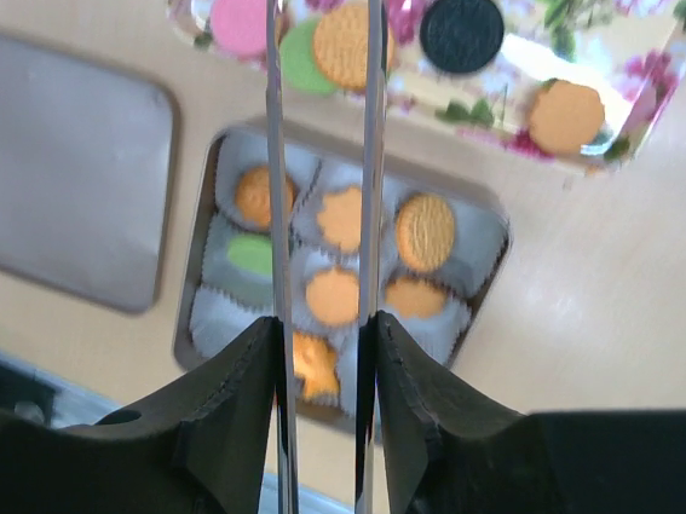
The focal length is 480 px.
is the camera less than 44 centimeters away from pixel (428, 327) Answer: yes
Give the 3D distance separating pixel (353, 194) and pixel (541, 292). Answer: 14.7 centimeters
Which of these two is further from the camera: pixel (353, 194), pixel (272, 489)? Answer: pixel (272, 489)
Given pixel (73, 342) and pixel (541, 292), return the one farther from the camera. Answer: pixel (73, 342)
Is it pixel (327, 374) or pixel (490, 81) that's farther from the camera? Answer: pixel (327, 374)
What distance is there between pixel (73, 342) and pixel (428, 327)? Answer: 30.8 centimeters
